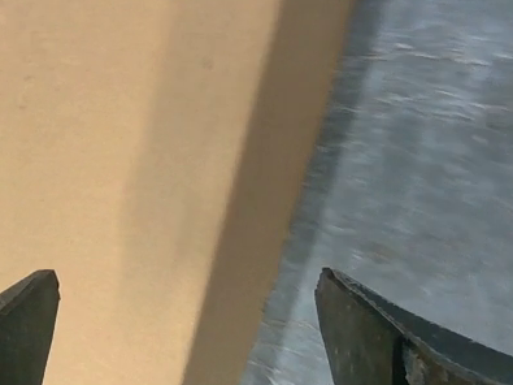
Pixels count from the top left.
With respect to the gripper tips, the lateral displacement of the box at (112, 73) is 2.6 centimeters to the left.
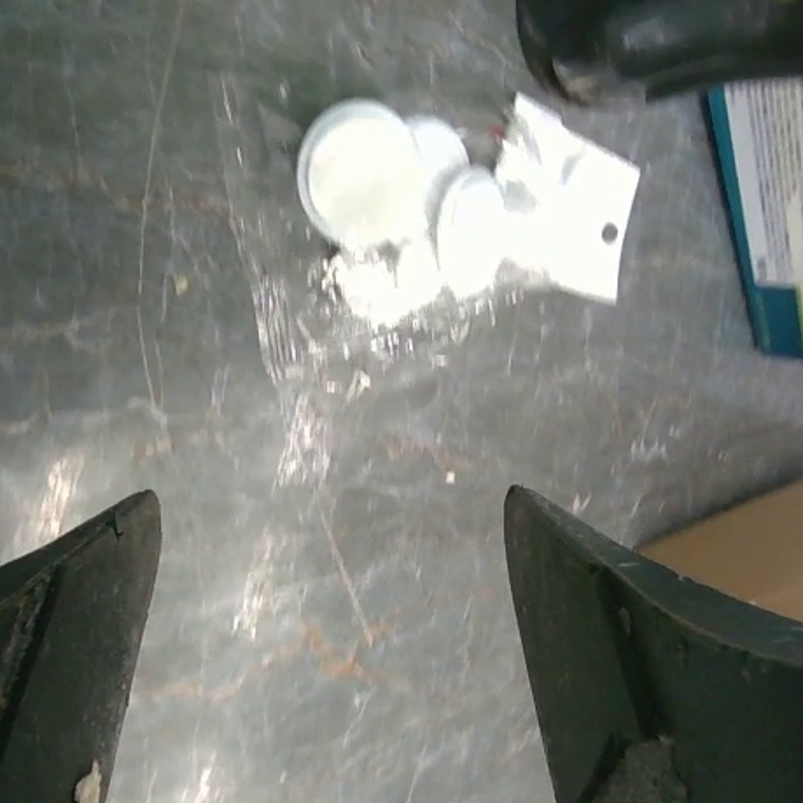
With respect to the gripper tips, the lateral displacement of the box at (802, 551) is 21.1 centimeters to the right.
